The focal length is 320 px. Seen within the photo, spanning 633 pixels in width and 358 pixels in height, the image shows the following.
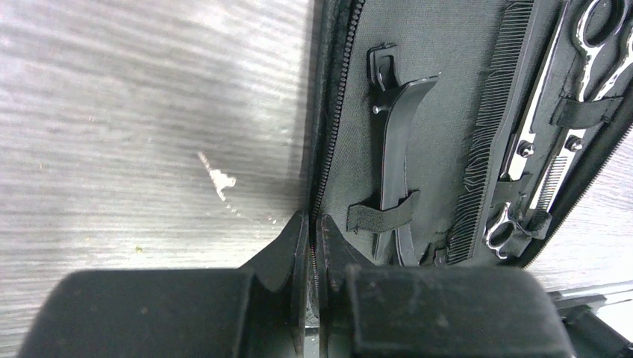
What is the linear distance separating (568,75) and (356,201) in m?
0.13

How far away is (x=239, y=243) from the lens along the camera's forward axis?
5.77 inches

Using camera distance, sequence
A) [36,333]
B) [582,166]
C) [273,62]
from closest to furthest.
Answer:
[36,333] → [273,62] → [582,166]

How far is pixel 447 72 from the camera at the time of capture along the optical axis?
14.1 centimetres

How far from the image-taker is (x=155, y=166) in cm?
11.3

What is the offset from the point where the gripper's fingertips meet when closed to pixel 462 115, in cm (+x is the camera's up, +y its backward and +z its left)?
(5.0, -0.8, -7.5)

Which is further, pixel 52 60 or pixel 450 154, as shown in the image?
pixel 450 154

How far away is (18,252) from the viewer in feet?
0.36

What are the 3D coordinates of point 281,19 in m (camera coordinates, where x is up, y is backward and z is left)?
(0.052, -0.105, 0.011)

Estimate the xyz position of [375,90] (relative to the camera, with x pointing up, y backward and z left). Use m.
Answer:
(0.036, -0.131, -0.024)

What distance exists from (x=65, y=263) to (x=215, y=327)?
11.8cm

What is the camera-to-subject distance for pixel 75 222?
0.11 metres

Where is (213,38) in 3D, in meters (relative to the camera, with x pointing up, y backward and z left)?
(0.044, -0.100, 0.032)

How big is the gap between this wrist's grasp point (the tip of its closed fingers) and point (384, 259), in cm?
6.5

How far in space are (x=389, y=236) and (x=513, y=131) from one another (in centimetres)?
8.9

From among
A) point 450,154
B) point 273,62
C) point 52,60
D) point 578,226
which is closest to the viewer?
point 52,60

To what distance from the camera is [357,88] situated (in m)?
0.13

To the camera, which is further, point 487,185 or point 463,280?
point 487,185

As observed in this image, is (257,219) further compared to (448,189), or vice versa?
(448,189)

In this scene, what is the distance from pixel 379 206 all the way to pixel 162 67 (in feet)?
0.37

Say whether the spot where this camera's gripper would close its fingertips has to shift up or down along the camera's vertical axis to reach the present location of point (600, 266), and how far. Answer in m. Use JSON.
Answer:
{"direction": "down", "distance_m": 0.092}

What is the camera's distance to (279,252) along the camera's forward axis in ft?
0.31

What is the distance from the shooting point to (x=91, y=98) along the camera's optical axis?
0.10 meters

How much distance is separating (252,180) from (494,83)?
4.84 inches

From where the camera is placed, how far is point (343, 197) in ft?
0.50

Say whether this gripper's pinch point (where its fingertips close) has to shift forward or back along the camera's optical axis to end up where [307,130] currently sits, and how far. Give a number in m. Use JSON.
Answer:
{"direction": "back", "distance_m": 0.019}
